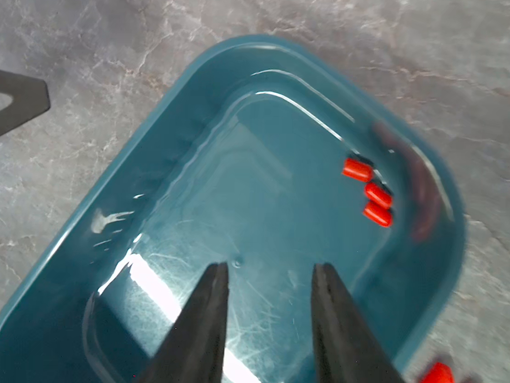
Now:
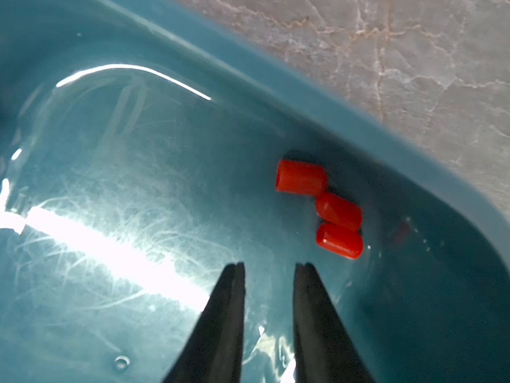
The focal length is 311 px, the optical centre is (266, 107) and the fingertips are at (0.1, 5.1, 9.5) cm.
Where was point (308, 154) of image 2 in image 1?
[364, 158]
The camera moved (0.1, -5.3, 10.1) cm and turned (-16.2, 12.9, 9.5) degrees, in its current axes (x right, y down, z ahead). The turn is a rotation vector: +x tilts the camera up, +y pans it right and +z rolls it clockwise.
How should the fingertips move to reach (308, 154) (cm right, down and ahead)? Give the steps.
Match in image 1: (364, 158)
Lens distortion: small
With the camera's turn undone = (364, 158) rotated by (16.2, -12.9, -9.5) degrees = (290, 59)
Disparity in y = 59 − 154 = -95 px
Pixels from centre = 59 − 107 = -48 px
Depth = (focal length × move down − pixels from centre × move ahead) ÷ disparity = (311 × (-5.3) − (-48) × 10.1) ÷ (-95) = (-1648.3 − (-484.8)) ÷ (-95) = -1163.5 ÷ (-95) = 12.2 cm
Right of the camera ≈ 1.7 cm
Down from the camera ≈ 1.7 cm
From the fingertips = (right, down, depth) − fingertips = (1.7, 1.7, 12.2) − (0.1, 5.1, 9.5) = (1.6, -3.4, 2.7) cm
Would the fingertips close on that exact spot? no
